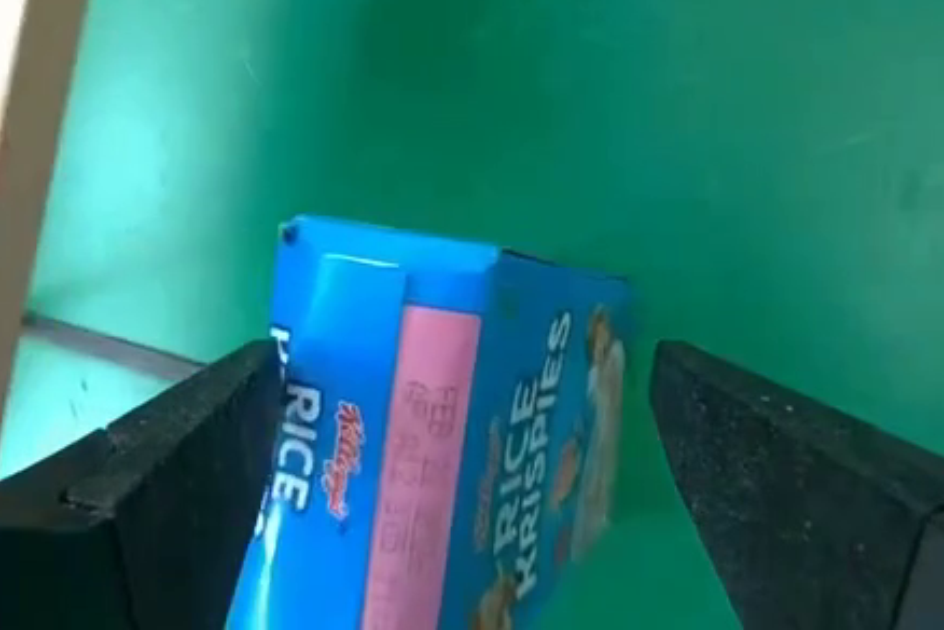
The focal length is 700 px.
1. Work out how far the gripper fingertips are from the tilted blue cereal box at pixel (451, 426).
1.2 centimeters
